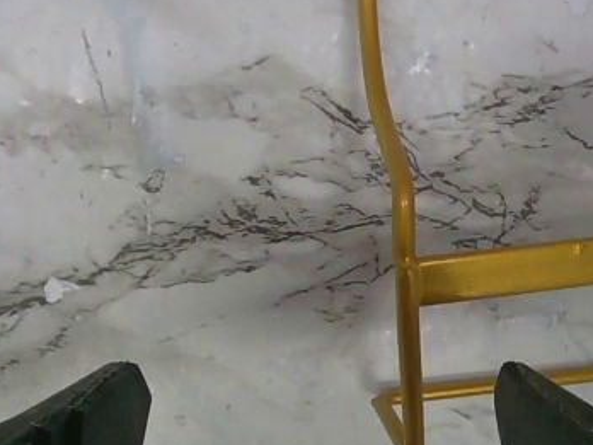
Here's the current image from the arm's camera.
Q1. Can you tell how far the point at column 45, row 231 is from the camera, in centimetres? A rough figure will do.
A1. 20 centimetres

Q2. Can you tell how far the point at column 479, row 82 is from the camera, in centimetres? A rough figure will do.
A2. 20 centimetres

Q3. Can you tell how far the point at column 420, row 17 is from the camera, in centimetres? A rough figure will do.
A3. 20 centimetres

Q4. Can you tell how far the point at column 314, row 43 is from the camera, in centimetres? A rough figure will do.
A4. 20 centimetres

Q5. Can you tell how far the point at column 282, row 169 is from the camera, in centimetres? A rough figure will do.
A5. 20 centimetres

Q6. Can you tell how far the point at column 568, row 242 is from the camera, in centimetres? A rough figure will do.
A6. 18 centimetres

